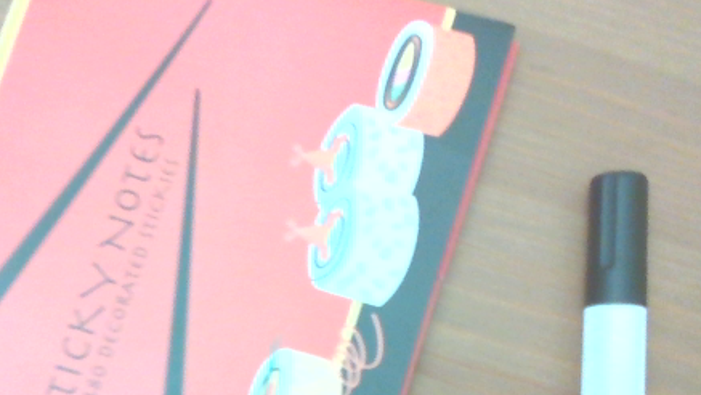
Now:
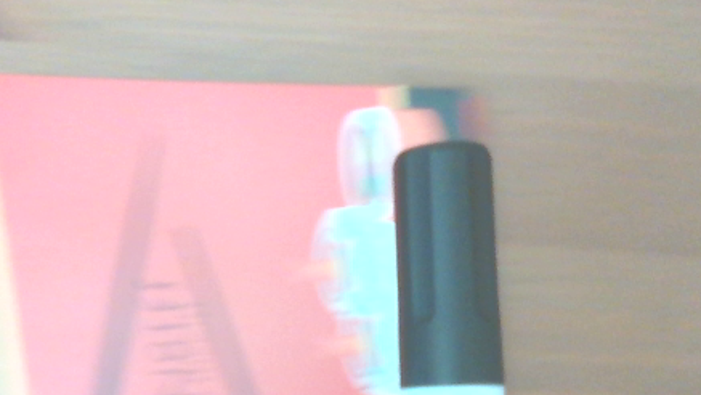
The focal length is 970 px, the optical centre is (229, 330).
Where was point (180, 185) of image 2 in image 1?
[214, 47]
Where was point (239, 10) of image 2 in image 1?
out of view
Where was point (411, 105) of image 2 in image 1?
[452, 27]
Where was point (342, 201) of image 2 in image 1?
[372, 101]
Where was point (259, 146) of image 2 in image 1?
[299, 29]
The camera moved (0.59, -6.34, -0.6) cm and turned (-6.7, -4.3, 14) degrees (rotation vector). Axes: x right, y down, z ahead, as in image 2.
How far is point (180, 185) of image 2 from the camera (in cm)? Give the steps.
In image 1: (214, 47)
Lens distortion: small
With the camera's turn undone = (214, 47) rotated by (6.7, 4.3, -14) degrees = (202, -76)
Disparity in y = -76 − 185 = -261 px
Pixels from centre = -76 − 330 = -406 px
Depth = (focal length × move down − pixels from centre × move ahead) / disparity = (970 × (-6.34) − (-406) × (-0.6)) / (-261) = (-6149.8 − 243.6) / (-261) = -6393.4 / (-261) = 24.5 cm
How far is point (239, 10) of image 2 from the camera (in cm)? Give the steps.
In image 1: out of view, so can't triangulate
Depth by eye ≈ 24.9 cm
